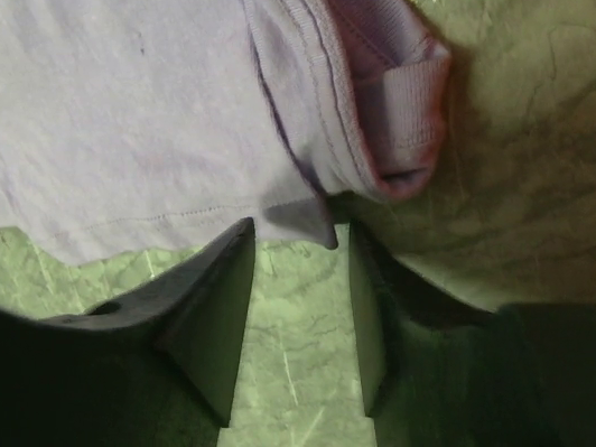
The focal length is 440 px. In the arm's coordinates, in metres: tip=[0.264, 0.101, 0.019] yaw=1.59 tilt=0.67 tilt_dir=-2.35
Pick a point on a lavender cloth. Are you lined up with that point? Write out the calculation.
Lavender cloth: at (170, 74)
Spot straight below the gripper: (300, 230)
Gap right in the picture: about -0.049 m
Gap up in the picture: about 0.049 m
Picture right, in the arm's axes = (cos(yaw), sin(yaw)) = (cos(1.59), sin(1.59)) = (-0.019, 1.000)
Picture up, in the arm's axes = (-sin(yaw), cos(yaw)) = (-1.000, -0.019)
Move = gap right * picture right + gap up * picture up = -0.049 * (-0.019, 1.000) + 0.049 * (-1.000, -0.019) = (-0.048, -0.050) m
New position = tip + move = (0.264, 0.101) + (-0.048, -0.050) = (0.216, 0.051) m
Distance to move = sqrt((-0.048)^2 + (-0.050)^2) = 0.069 m
Lined up (within 0.02 m)? 0.069 >= 0.02, so no
